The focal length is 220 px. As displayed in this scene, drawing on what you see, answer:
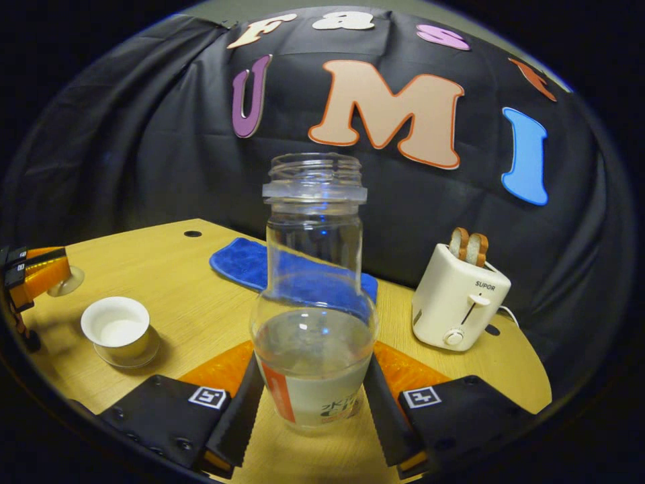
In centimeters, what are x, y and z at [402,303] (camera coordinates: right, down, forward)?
(18.5, 15.9, 45.0)

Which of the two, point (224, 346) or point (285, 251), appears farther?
point (224, 346)

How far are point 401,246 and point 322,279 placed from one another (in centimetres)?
47.4

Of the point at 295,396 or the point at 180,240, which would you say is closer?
the point at 295,396

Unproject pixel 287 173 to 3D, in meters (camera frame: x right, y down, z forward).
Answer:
(-0.013, -0.029, 0.076)

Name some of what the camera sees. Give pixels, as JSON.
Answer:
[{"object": "teacup", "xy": [115, 330]}, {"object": "water bottle", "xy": [315, 296]}]

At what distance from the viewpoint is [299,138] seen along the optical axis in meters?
0.525

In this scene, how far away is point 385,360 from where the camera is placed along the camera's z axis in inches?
4.06

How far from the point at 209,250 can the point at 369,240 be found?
0.426 meters

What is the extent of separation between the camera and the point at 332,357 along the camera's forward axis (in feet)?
0.248

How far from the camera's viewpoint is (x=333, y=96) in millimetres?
454

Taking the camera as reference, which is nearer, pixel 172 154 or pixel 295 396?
pixel 295 396

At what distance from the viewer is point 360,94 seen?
0.429 meters

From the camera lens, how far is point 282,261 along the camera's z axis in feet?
0.269

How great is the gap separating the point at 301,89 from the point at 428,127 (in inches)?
14.91

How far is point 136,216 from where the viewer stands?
80.8cm

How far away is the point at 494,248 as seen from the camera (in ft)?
1.329

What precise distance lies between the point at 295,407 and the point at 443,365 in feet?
0.951
